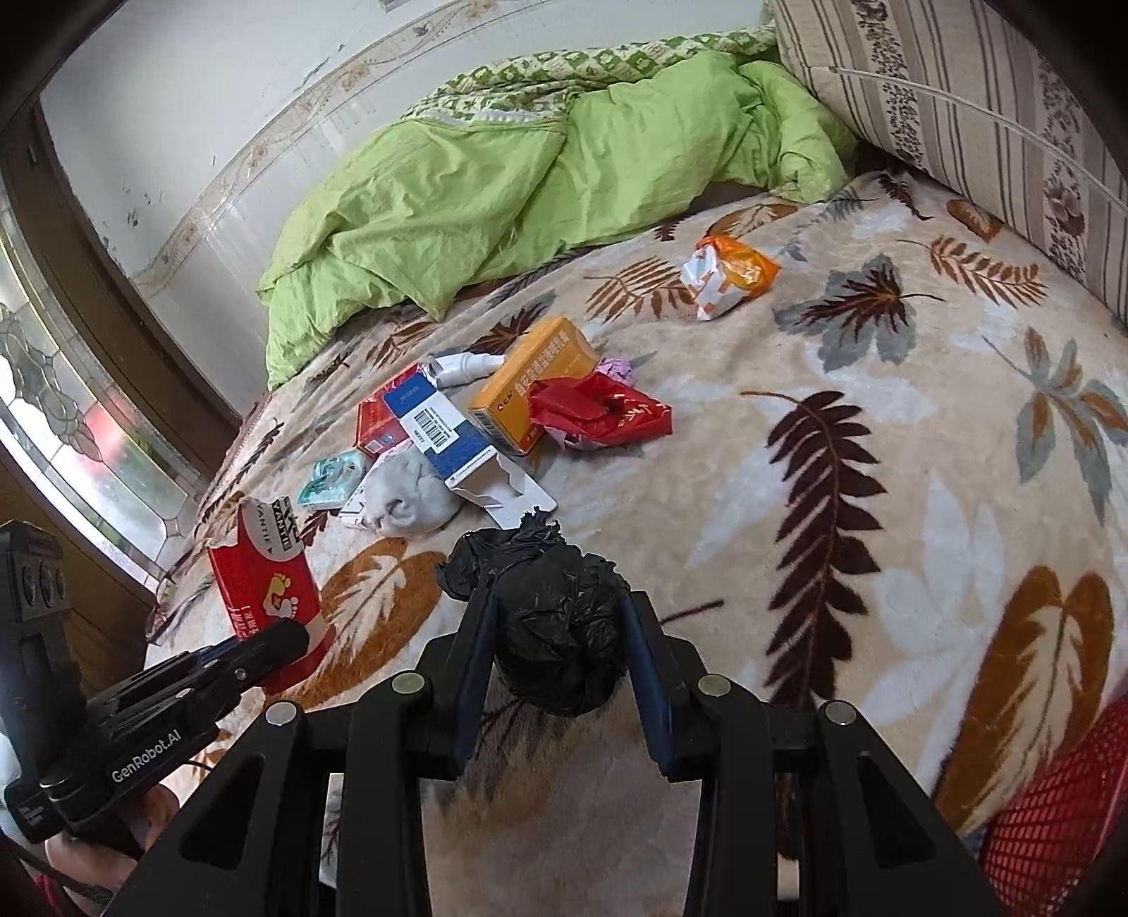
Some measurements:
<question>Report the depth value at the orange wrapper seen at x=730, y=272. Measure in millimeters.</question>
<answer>About 275 millimeters</answer>
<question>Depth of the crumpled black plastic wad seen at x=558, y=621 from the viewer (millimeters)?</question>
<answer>About 112 millimeters</answer>
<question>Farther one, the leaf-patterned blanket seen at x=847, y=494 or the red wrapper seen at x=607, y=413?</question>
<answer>The red wrapper</answer>
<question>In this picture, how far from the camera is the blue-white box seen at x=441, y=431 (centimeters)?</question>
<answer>About 25.9 centimeters</answer>
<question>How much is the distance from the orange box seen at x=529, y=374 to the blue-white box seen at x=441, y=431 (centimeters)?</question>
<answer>About 7.2 centimeters</answer>
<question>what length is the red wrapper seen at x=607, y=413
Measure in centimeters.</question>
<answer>About 7.5 centimeters</answer>
